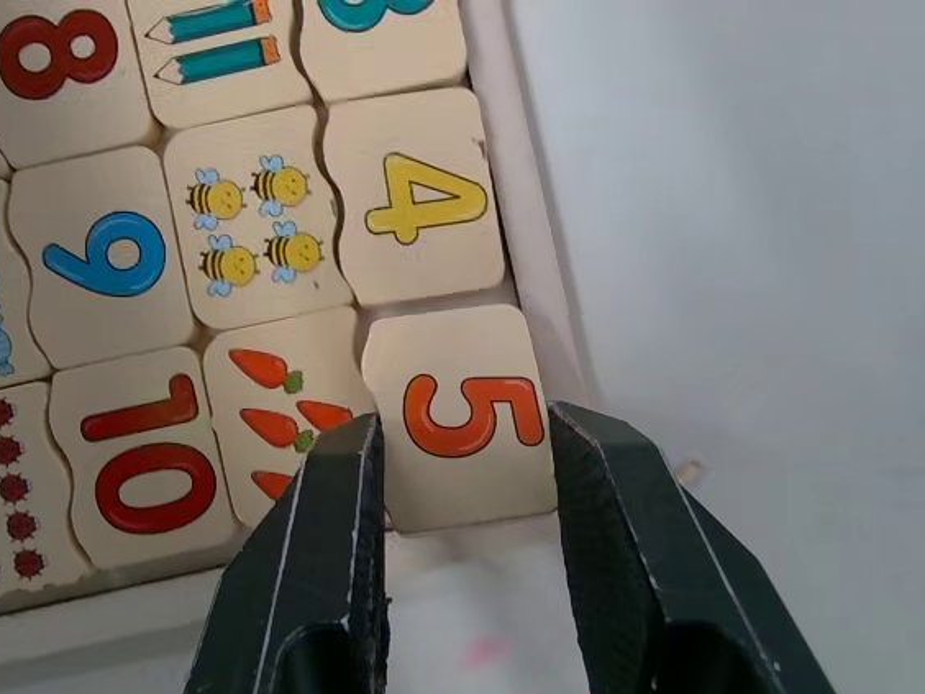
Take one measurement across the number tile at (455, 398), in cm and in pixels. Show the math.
Physical size ≈ 3.5 cm
Endpoints: (442, 311), (475, 522)
Size in pixels = √((475 - 442)² + (522 - 311)²) = 214 px
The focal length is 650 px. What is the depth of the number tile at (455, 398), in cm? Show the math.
Depth = focal length · physical size / size in pixels = 650 · 3.5 / 214 = 10.6 cm
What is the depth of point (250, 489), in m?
0.12
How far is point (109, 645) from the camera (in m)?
0.12
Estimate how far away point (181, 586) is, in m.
0.12
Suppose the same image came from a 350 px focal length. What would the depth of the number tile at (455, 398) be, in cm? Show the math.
Depth = focal length · physical size / size in pixels = 350 · 3.5 / 214 = 5.7 cm
